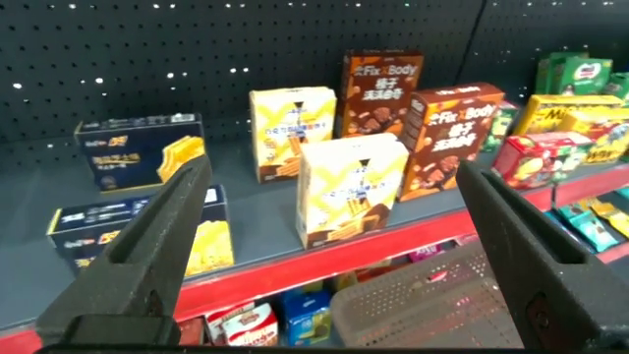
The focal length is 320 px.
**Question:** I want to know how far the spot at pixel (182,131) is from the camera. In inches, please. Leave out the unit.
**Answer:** 19.1

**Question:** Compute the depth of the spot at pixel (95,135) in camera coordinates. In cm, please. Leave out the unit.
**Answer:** 44.1

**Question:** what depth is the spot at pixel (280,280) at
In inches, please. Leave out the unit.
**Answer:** 17.6

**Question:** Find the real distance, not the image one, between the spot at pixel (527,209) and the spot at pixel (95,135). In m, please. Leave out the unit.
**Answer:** 0.505

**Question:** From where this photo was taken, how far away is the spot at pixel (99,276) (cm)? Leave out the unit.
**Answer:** 7.0

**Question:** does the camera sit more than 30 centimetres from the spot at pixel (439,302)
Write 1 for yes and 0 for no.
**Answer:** 1

